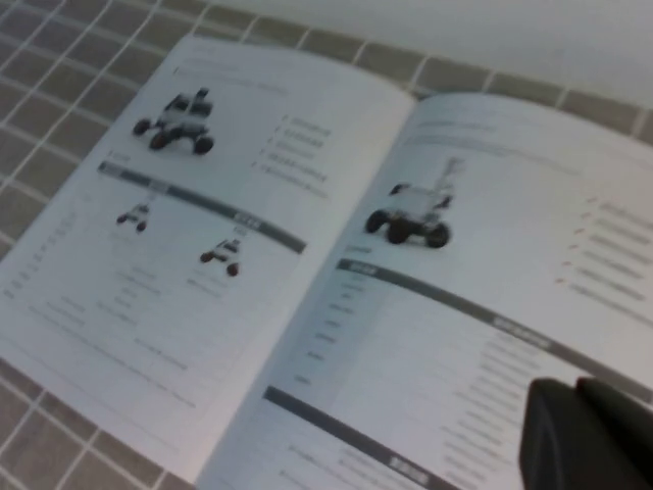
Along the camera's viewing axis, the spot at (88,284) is 39.1 cm out.
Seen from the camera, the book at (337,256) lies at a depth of 36.9 cm.
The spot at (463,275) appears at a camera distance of 34.7 cm.
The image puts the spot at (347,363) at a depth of 33.6 cm.
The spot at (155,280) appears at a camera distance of 38.4 cm.
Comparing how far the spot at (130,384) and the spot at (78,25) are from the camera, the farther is the spot at (78,25).
